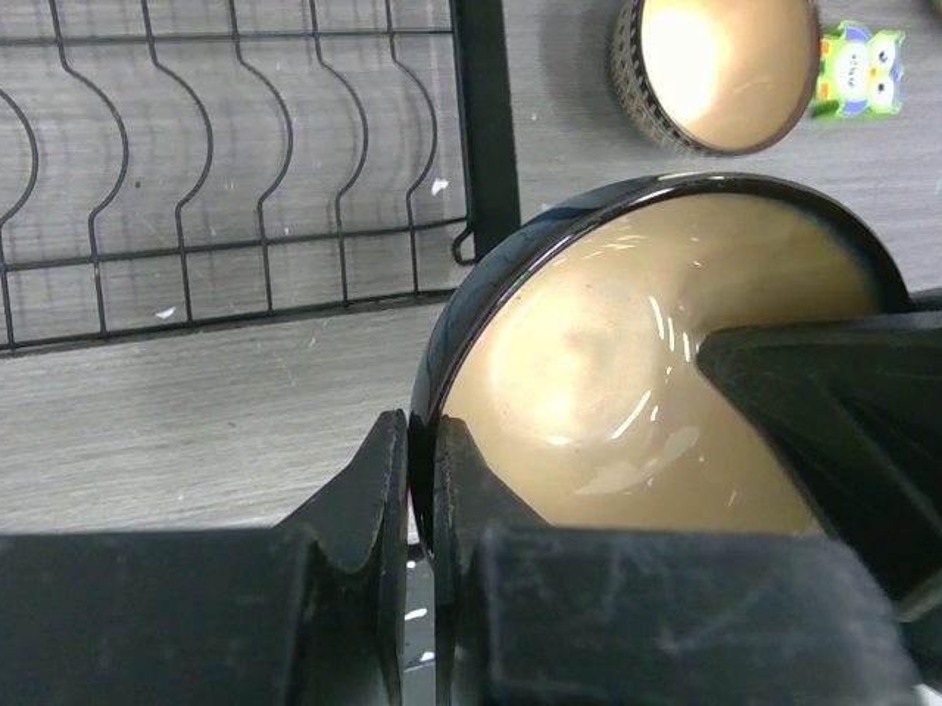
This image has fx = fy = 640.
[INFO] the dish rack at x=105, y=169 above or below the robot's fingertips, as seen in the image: Above.
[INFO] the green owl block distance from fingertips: 40.7 cm.
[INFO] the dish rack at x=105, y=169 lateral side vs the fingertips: Left.
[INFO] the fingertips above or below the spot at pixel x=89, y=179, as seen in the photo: Below.
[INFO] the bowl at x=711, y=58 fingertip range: 32.1 cm.
